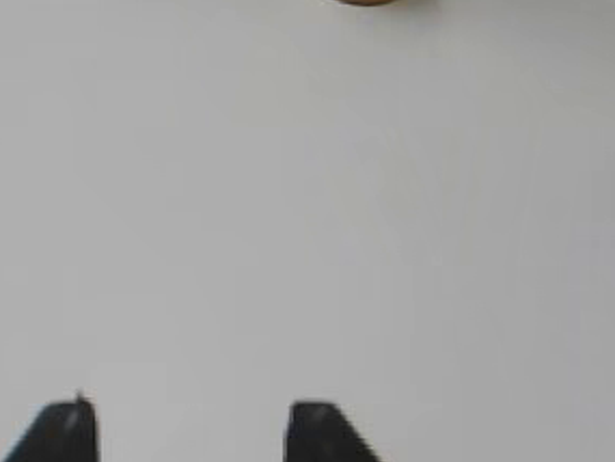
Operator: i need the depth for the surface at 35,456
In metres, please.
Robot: 0.101 metres
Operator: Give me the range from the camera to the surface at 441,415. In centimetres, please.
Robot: 38.8 centimetres
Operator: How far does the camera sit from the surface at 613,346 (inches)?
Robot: 16.3 inches
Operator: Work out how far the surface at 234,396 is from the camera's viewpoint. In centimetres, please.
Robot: 38.5 centimetres
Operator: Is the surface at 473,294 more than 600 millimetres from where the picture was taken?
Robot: no
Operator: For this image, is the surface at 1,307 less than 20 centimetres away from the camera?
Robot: no
